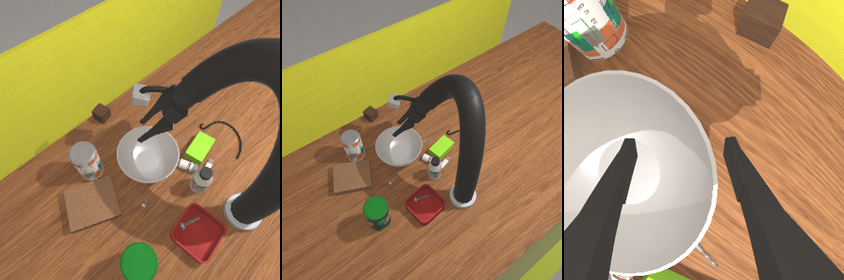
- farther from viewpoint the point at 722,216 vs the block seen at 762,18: The point at 722,216
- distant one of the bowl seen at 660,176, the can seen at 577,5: The bowl
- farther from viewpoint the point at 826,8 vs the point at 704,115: The point at 826,8
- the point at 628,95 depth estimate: 16.0 cm
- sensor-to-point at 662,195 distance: 18.4 cm
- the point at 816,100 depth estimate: 19.7 cm
